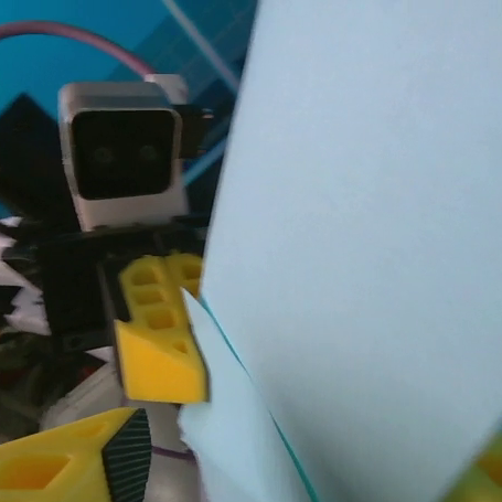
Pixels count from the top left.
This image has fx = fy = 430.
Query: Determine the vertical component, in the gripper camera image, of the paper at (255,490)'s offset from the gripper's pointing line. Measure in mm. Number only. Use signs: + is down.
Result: 32
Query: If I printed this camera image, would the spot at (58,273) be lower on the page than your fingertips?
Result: no
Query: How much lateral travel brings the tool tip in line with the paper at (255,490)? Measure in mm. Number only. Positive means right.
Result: -3
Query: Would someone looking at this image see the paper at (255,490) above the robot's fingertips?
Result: no
